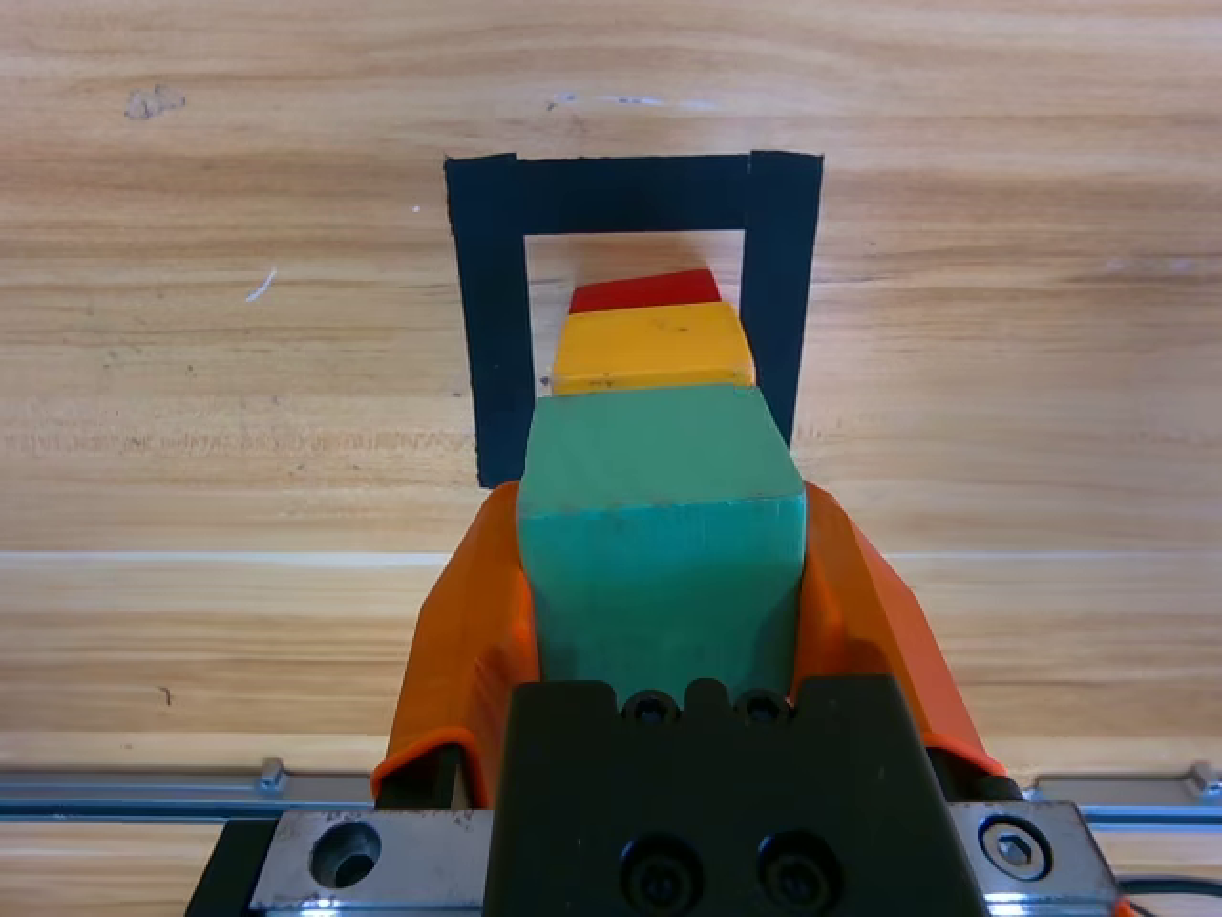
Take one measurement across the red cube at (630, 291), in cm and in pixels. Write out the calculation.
Physical size ≈ 4.0 cm
Edge pixels: (574, 296), (717, 284)
Size in the image = √((717 - 574)² + (296 - 284)²) = 144 px
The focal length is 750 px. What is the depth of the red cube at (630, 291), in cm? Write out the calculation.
Distance from the camera = focal length × physical size / size in the image = 750 × 4.0 / 144 = 20.8 cm
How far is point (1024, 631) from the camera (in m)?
0.28
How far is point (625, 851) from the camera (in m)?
0.06
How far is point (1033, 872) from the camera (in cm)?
7.1
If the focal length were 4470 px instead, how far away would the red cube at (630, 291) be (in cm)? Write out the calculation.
Distance from the camera = focal length × physical size / size in the image = 4470 × 4.0 / 144 = 124.2 cm
